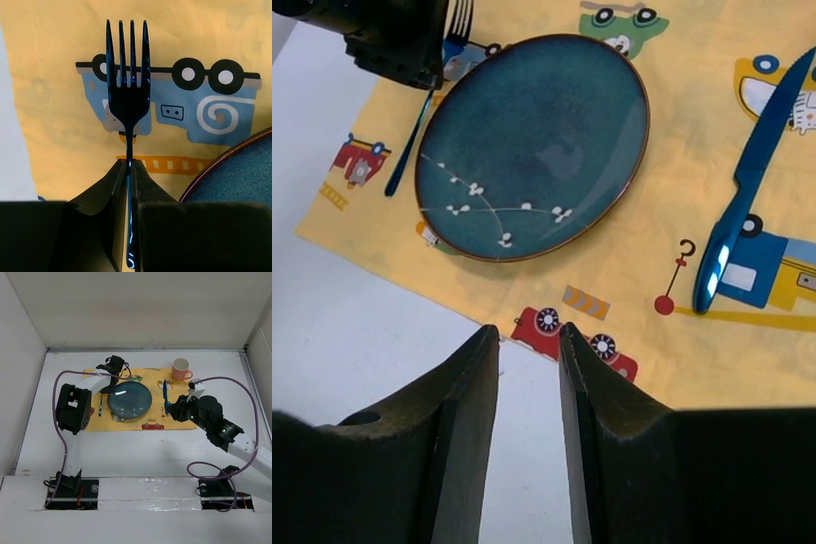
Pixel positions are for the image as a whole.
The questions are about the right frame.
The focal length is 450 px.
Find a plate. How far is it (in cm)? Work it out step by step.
Position in the image: (536, 136)
Edges: (440, 239), (621, 57)
Size in pixels = sqrt((621 - 440)**2 + (239 - 57)**2) = 257 px
True size ~ 20.8 cm
Depth = focal length * true size / size in pixels = 450 * 20.8 / 257 = 36.4 cm
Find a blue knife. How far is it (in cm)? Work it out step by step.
Position in the image: (746, 193)
Edges: (735, 172), (760, 183)
Size in pixels = sqrt((760 - 735)**2 + (183 - 172)**2) = 27 px
True size ~ 1.9 cm
Depth = focal length * true size / size in pixels = 450 * 1.9 / 27 = 31.7 cm
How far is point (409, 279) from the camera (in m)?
0.410
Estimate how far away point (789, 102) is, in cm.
31.7
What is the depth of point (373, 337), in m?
0.409
